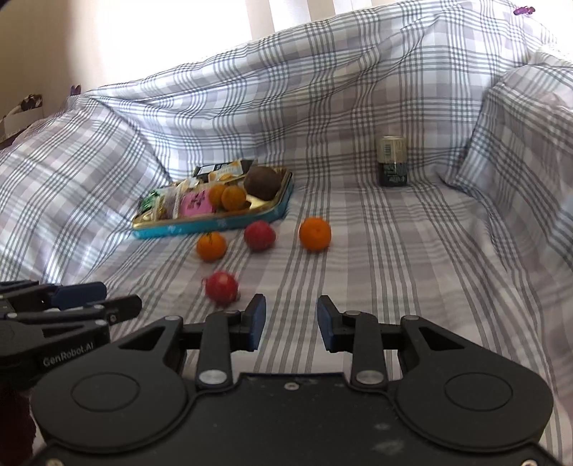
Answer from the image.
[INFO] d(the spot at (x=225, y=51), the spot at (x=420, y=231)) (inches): 20.3
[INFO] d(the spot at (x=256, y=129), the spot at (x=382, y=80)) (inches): 10.4
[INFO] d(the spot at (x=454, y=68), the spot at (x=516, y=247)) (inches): 12.7
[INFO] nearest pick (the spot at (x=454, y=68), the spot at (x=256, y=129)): spot at (x=454, y=68)
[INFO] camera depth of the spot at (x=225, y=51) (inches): 18.2
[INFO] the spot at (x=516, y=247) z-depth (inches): 10.3
